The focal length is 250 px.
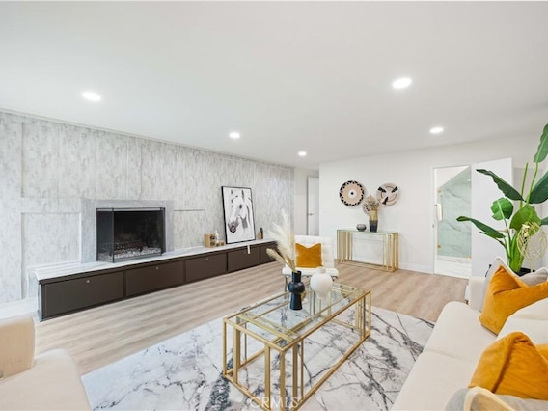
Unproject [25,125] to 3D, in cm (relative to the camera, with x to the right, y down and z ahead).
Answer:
(-297, -95, 301)

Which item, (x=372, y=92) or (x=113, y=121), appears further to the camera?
(x=113, y=121)

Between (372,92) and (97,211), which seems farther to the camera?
(97,211)

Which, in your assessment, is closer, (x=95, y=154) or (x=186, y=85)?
(x=186, y=85)

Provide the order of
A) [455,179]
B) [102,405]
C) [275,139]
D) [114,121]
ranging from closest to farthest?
[102,405]
[114,121]
[275,139]
[455,179]

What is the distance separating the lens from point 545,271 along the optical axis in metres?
1.65

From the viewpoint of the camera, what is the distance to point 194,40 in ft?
5.35

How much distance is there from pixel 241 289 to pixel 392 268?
291 centimetres

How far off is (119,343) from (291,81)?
2835mm

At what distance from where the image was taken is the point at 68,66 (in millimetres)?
1928

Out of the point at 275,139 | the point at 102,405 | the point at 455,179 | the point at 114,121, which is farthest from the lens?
the point at 455,179

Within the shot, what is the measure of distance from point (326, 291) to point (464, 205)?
5933 mm

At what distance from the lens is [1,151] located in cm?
285

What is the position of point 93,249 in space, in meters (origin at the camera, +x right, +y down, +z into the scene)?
(-2.48, 0.60, 3.42)

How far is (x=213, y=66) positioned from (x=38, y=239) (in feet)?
10.1

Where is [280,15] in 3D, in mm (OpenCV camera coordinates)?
(38, -1086, 1406)

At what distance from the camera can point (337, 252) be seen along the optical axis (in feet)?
18.5

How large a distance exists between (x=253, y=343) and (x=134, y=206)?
2.81 meters

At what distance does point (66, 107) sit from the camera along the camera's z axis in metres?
2.73

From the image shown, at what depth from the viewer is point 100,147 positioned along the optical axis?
11.7ft

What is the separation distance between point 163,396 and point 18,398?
789 mm

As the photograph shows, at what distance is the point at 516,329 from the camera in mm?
1159

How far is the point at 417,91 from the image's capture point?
7.51ft
